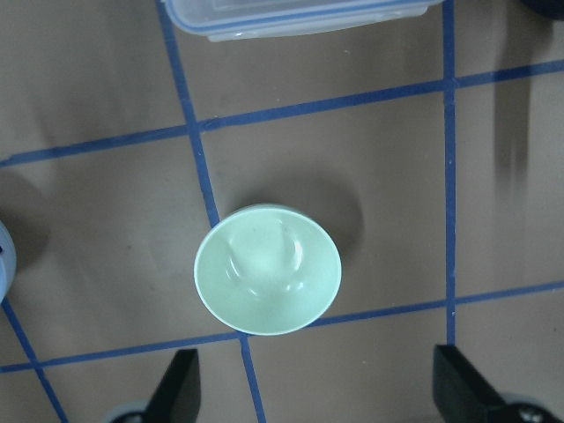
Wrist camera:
[request] What's the camera's distance to the spot at x=226, y=77 in centimeters? Answer in JSON.
[reply] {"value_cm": 36.4}
[request] Which is nearest the camera out of the spot at x=296, y=214 and the spot at x=382, y=218? Answer in JSON.
[reply] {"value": "spot at x=296, y=214"}
[request] I need to know which is nearer the camera, the spot at x=258, y=228 or the spot at x=128, y=25. Answer in JSON.
[reply] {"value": "spot at x=128, y=25"}
[request] The spot at x=478, y=208 is how far from the spot at x=226, y=77 in centimeters? Answer in JSON.
[reply] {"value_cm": 28.0}
[request] what depth is the spot at x=355, y=197 at
Give it in centimeters. Answer in JSON.
[reply] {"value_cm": 40.9}
[request] I'd like the distance from the camera to the spot at x=478, y=208. Give it in centimeters. Answer in JSON.
[reply] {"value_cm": 41.7}
